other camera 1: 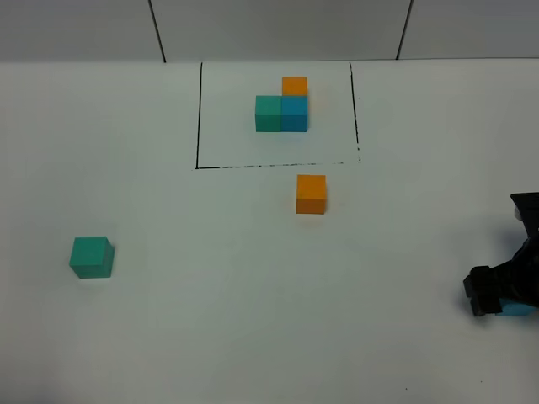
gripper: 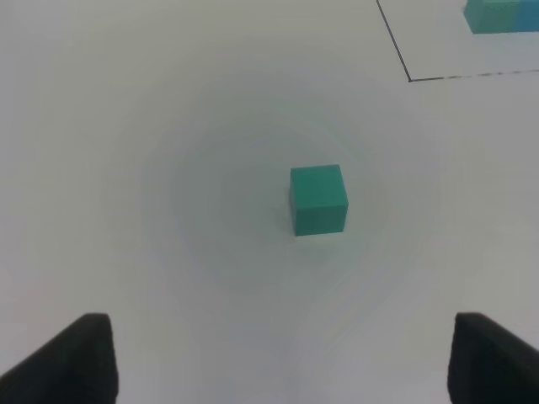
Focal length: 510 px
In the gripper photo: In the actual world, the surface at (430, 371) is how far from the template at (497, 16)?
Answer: About 40.7 cm.
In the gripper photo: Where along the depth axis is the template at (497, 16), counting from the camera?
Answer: About 56.8 cm.
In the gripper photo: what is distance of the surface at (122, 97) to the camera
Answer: About 52.0 cm.
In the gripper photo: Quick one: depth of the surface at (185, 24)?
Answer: About 58.8 cm.
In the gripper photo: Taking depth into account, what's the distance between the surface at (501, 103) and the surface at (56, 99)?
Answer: About 44.4 cm.
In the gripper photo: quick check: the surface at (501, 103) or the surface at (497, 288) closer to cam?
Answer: The surface at (497, 288).
